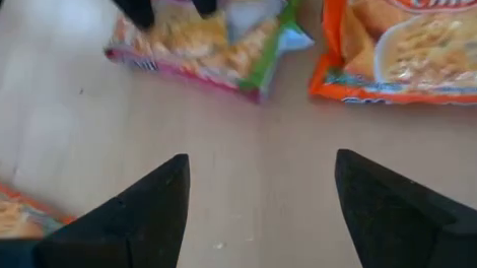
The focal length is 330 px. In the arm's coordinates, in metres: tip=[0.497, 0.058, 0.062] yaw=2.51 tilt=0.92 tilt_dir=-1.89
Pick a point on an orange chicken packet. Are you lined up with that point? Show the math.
Orange chicken packet: at (444, 23)
Going straight down, the gripper lands at: (299, 209)
Error right in the image ≈ 0.073 m
Error up in the image ≈ 0.062 m
Image right, in the arm's axes = (cos(yaw), sin(yaw)) = (cos(2.51), sin(2.51)) = (-0.807, 0.590)
Image up, in the arm's axes = (-sin(yaw), cos(yaw)) = (-0.590, -0.807)
Move = error right · image right + error up · image up = 0.073 · (-0.807, 0.590) + 0.062 · (-0.590, -0.807) = (-0.095, -0.007) m
New position = tip + move = (0.497, 0.058) + (-0.095, -0.007) = (0.402, 0.051) m
Length of the move = √((-0.095)² + (-0.007)²) = 0.095 m
Lined up (within 0.02 m)? 0.095 ≥ 0.02, so no
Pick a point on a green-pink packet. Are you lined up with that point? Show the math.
Green-pink packet: at (164, 34)
Going straight down, the gripper lands at: (299, 209)
Error right in the image ≈ -0.064 m
Error up in the image ≈ 0.102 m
Image right, in the arm's axes = (cos(yaw), sin(yaw)) = (cos(2.51), sin(2.51)) = (-0.807, 0.590)
Image up, in the arm's axes = (-sin(yaw), cos(yaw)) = (-0.590, -0.807)
Move = error right · image right + error up · image up = -0.064 · (-0.807, 0.590) + 0.102 · (-0.590, -0.807) = (-0.009, -0.120) m
New position = tip + move = (0.497, 0.058) + (-0.009, -0.120) = (0.488, -0.062) m
Length of the move = √((-0.009)² + (-0.120)²) = 0.120 m
Lined up (within 0.02 m)? 0.120 ≥ 0.02, so no
